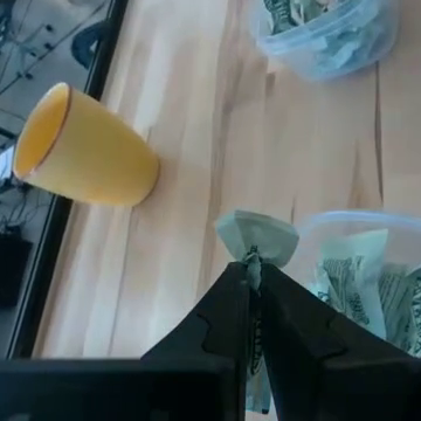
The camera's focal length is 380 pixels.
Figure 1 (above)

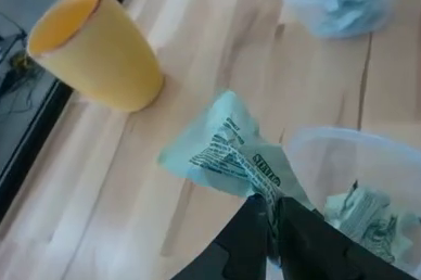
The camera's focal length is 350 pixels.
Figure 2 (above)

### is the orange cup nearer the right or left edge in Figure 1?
left

